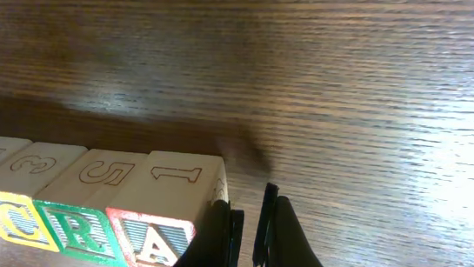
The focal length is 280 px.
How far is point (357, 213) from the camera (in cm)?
10.1
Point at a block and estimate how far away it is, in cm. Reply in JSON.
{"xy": [3, 190], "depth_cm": 9.8}
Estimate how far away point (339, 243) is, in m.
0.111
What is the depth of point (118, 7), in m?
0.087
